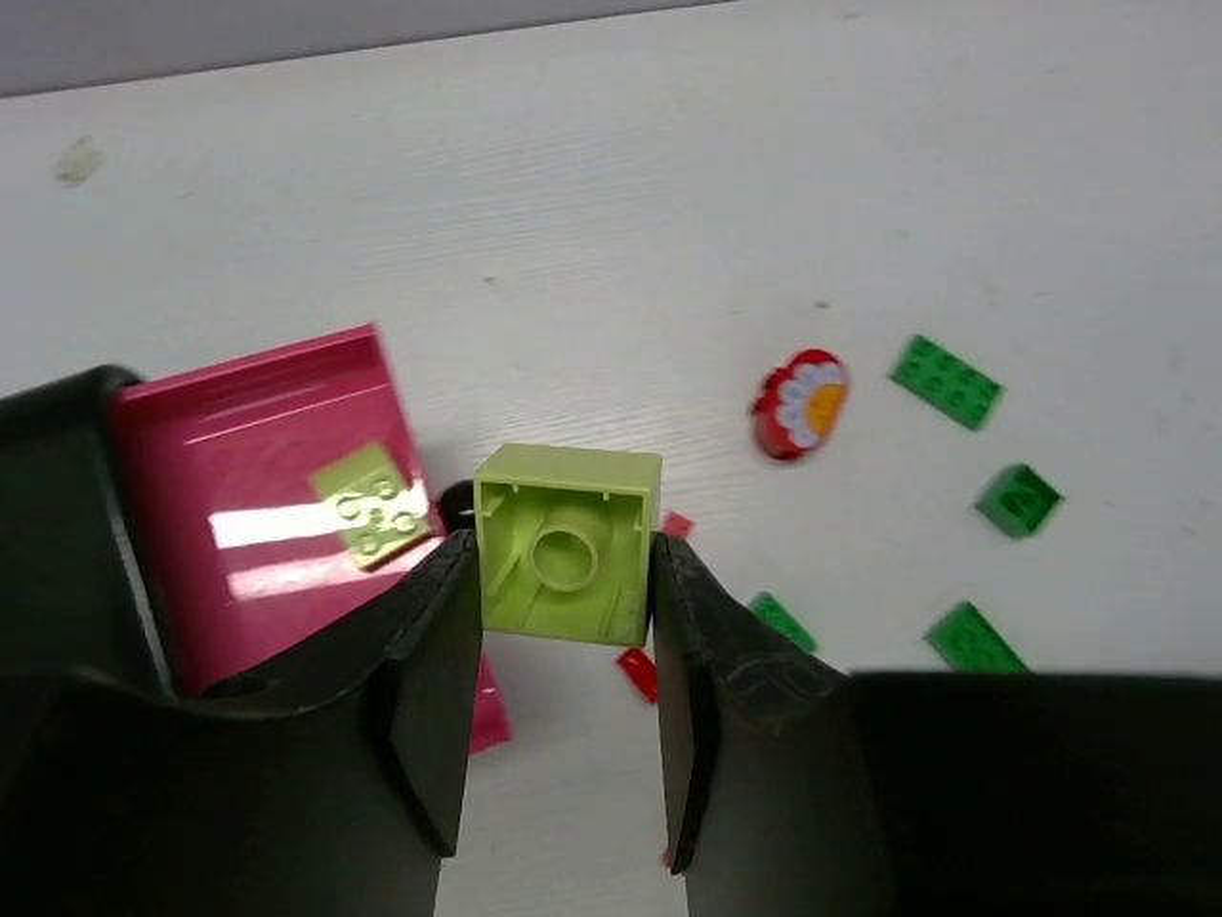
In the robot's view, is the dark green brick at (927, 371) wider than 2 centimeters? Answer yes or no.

yes

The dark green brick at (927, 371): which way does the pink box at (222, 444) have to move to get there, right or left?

right

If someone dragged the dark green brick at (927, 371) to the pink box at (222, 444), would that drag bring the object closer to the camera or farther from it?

closer

